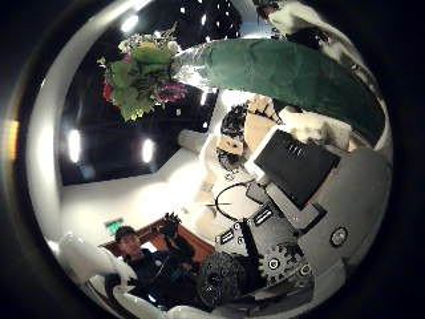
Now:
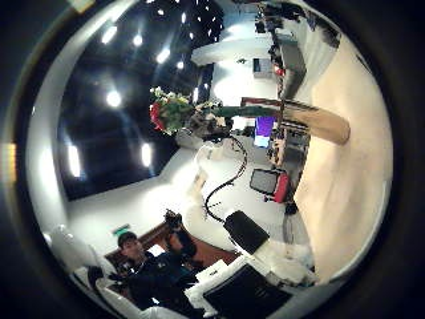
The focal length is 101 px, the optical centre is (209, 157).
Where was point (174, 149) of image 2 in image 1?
[175, 149]
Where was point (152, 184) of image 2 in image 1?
[150, 180]
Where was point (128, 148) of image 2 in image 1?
[129, 141]
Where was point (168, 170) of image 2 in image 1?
[166, 169]
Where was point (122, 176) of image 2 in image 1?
[121, 168]
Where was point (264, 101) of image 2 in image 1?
hidden
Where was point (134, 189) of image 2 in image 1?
[132, 183]
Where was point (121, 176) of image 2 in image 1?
[119, 168]
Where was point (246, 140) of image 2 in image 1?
hidden
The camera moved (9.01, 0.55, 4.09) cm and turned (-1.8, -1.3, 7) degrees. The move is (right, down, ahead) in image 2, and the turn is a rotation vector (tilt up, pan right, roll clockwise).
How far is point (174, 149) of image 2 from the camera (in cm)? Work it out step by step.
Same point in image 1: (175, 149)
Lens distortion: small
Without the rotation = (175, 149) rotated by (1.8, 1.3, -7) degrees = (177, 150)
Parallax in x = 177 - 174 = 3 px, too small to triangulate
Estimated depth: about 388.4 cm
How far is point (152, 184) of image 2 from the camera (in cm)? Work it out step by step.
Same point in image 1: (150, 180)
Lens distortion: too large to triangulate
Estimated depth: about 259.0 cm
